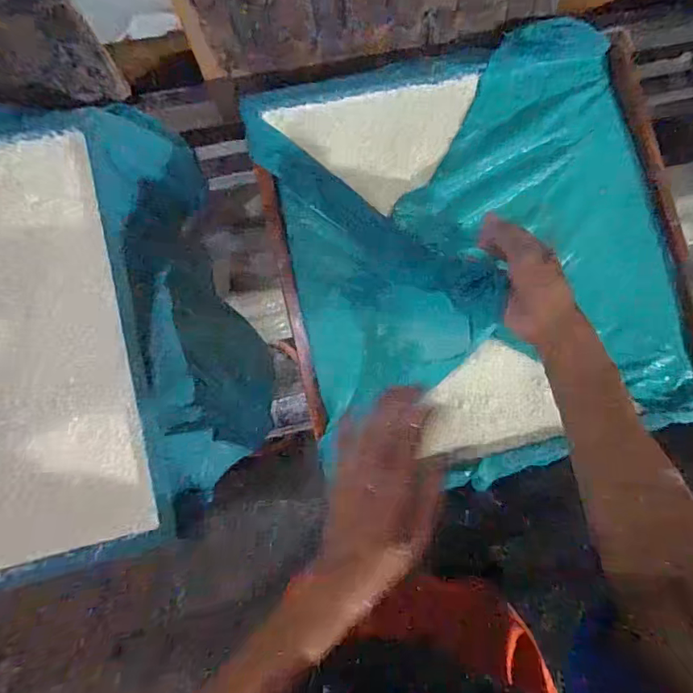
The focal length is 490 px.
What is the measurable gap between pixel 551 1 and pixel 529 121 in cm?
15.5

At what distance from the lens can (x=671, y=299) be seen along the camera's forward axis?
1.919 ft

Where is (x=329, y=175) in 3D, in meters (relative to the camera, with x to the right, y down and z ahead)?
(-0.018, -0.213, 0.606)

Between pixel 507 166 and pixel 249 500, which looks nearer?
pixel 507 166

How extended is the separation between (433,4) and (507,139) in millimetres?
183

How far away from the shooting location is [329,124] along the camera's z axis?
613 millimetres

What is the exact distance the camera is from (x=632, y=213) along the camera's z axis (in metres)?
0.597

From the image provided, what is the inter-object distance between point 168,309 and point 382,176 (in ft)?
1.044

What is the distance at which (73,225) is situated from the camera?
608 mm

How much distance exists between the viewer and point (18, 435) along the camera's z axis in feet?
2.028

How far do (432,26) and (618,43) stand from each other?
0.841 feet

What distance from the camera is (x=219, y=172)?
2.389ft

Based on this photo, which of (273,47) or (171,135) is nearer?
(273,47)

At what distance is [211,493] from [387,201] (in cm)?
43.1

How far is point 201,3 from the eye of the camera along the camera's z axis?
549 mm

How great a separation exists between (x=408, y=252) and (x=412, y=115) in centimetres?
18.7

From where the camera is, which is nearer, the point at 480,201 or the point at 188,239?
the point at 480,201

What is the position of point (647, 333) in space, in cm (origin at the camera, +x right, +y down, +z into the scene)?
(39.0, -1.7, 59.2)

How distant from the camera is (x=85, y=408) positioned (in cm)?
60.5

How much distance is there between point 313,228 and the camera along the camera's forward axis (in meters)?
0.598

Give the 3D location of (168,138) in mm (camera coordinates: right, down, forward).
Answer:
(-236, -284, 690)
